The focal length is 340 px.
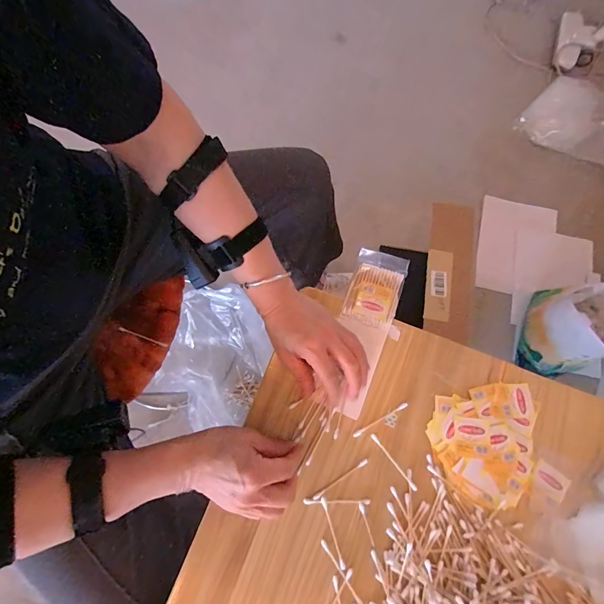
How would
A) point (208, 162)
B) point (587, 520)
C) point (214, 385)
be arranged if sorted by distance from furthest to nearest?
point (214, 385) → point (587, 520) → point (208, 162)

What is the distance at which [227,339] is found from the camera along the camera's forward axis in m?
0.898

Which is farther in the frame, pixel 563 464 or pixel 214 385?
pixel 214 385

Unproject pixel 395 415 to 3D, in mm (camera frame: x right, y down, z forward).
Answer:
(113, 138, 414)

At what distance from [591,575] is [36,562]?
599 millimetres

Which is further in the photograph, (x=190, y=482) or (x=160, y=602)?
(x=160, y=602)

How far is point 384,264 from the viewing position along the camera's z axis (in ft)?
1.536

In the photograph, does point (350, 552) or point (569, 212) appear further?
point (569, 212)

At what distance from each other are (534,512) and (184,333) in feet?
2.465

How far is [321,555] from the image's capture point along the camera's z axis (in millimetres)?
378

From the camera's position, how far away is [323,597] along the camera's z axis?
37.0cm

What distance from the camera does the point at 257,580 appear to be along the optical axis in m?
0.381

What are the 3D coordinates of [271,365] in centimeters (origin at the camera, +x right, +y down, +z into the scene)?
(-3.8, 7.9, 42.6)

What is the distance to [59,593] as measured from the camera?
0.384 meters

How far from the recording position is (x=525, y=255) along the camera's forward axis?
1.358 m

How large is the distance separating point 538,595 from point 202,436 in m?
0.394

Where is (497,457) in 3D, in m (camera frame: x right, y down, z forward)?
(0.225, 0.179, 0.393)

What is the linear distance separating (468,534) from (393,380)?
0.582ft

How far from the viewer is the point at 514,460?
39.6 cm

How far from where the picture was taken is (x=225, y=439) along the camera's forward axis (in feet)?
1.158

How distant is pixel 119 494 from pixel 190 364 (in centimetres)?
57.9

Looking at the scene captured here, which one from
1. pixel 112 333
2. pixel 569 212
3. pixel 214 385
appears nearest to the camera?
pixel 112 333

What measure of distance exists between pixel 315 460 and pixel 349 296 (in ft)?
0.671
